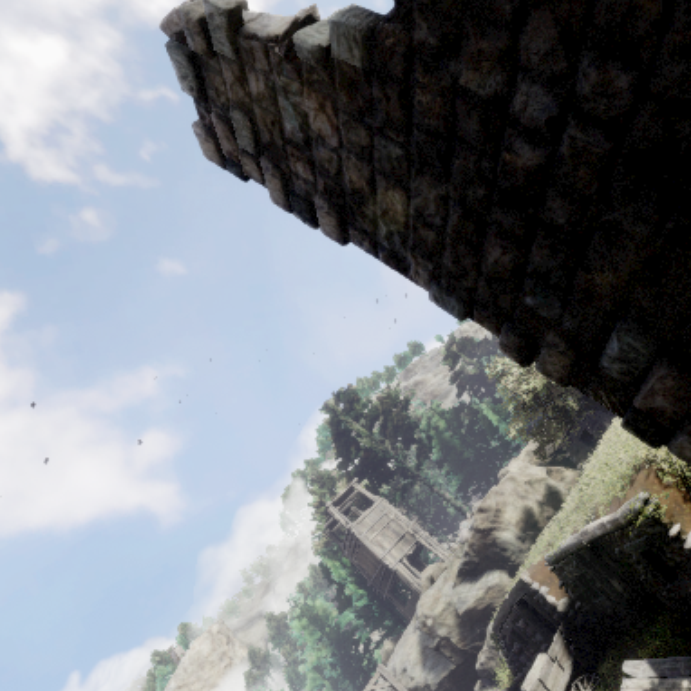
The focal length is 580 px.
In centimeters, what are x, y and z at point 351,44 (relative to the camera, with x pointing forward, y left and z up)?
(420, -4, 228)

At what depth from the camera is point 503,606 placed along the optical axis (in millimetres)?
21932

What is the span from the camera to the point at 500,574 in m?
28.7

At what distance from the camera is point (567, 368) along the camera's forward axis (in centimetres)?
496

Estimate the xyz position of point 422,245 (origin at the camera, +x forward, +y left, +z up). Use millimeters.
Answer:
(5381, -735, 961)

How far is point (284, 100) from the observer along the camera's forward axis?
17.8 feet

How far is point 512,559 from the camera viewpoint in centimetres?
2846

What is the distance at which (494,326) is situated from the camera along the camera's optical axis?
541 cm

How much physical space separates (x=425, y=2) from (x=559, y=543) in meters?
16.1

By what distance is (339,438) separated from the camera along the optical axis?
1916 inches

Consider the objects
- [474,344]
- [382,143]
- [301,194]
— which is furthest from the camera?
[474,344]

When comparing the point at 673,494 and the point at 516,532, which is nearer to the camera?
the point at 673,494

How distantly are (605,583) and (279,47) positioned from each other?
15.5m

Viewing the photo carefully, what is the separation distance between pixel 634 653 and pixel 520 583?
17.7 feet

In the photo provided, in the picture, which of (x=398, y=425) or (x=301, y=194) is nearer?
(x=301, y=194)

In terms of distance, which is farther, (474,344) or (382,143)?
(474,344)

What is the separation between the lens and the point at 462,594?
95.9 feet

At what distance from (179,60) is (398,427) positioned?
42506 mm

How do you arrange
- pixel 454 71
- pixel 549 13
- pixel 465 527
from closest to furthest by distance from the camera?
1. pixel 549 13
2. pixel 454 71
3. pixel 465 527

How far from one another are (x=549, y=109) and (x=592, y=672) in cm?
1758

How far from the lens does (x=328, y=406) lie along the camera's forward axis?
4943 centimetres

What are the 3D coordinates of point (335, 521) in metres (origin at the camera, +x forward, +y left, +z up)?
(42.95, 0.43, -12.18)

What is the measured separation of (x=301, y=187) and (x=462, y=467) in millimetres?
49998
